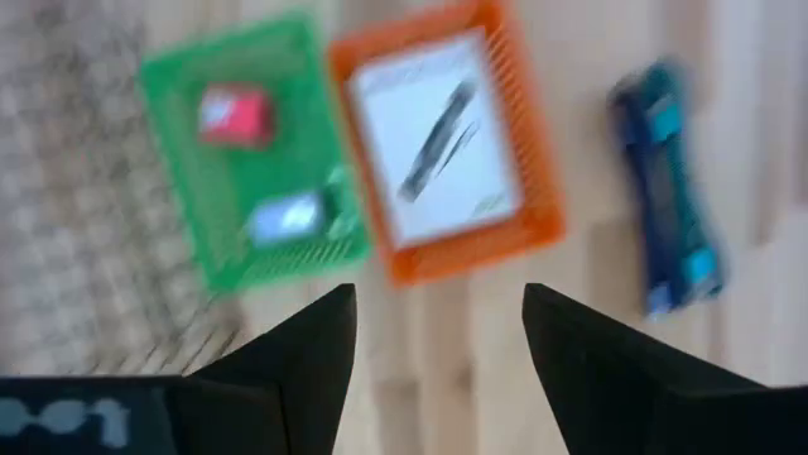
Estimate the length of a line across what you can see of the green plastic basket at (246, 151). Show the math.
Physical size ~ 16.0 cm
Edges: (221, 34), (290, 275)
Apparent size = sqrt((290 - 221)**2 + (275 - 34)**2) = 251 px
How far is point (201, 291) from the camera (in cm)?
33.1
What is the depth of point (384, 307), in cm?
32.5
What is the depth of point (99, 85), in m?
0.31
